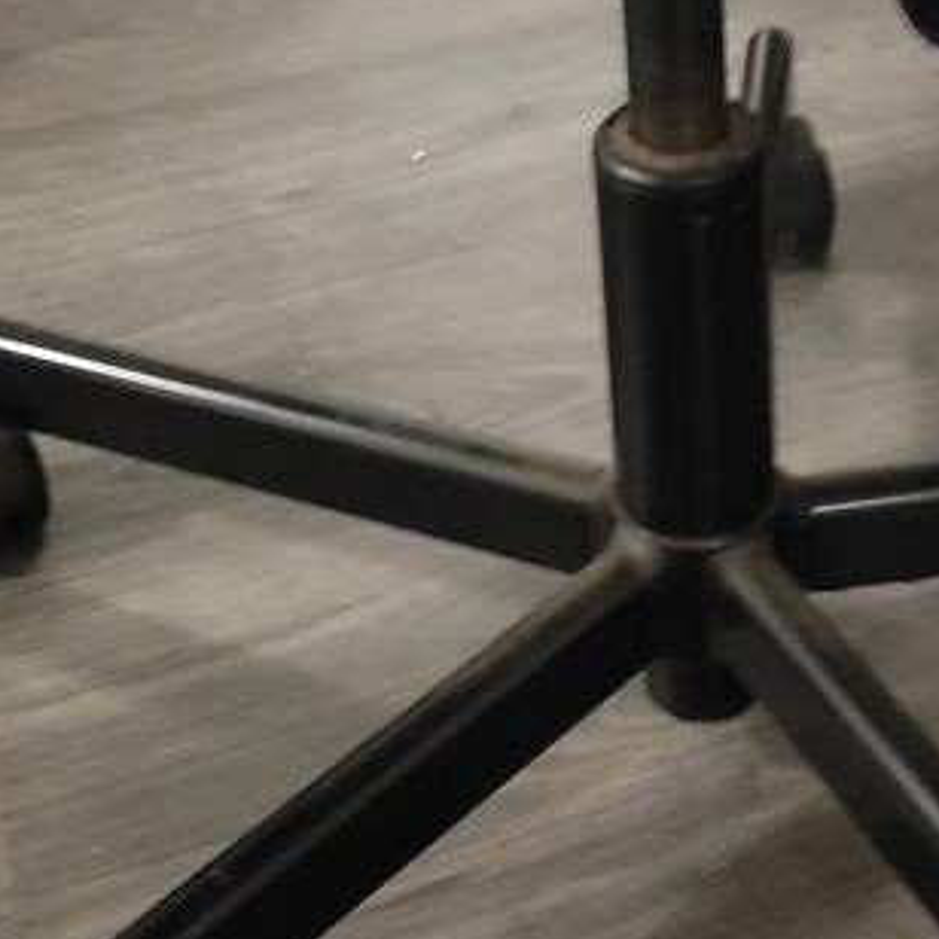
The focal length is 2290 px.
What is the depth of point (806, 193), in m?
0.968
